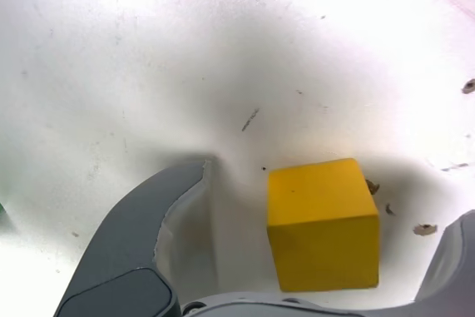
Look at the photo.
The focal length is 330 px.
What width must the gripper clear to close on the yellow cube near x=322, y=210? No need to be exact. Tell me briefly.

Around 4 cm across.

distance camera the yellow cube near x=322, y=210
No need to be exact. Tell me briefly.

12 cm, roughly.

